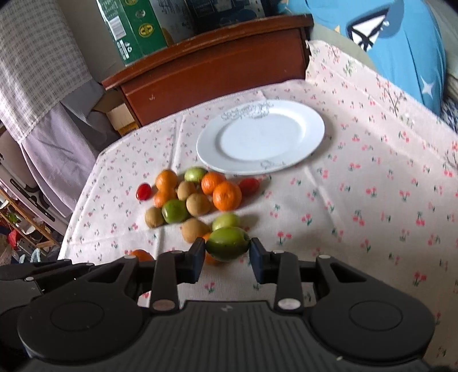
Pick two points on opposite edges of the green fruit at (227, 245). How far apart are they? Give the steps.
Actual size ≈ 2.3 cm
Edge pixels: (227, 227), (227, 260)
Size in pixels = 260 - 227 = 33 px
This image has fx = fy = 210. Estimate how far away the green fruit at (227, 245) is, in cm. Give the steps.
Distance from the camera = focal length * actual size / size in pixels = 210 * 2.3 / 33 = 14.6 cm
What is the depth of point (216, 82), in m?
0.441
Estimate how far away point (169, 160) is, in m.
0.368
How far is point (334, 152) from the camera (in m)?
0.263
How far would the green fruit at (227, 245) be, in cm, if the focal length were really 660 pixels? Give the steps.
Distance from the camera = focal length * actual size / size in pixels = 660 * 2.3 / 33 = 46.0 cm
